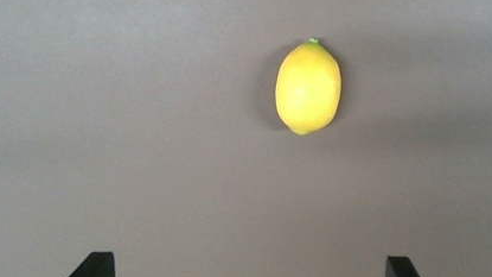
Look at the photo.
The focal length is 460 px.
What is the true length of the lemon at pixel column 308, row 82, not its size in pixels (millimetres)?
88 mm.

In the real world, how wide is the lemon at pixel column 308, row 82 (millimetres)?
61 mm.

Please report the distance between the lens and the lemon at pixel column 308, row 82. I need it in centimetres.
42.9 cm.

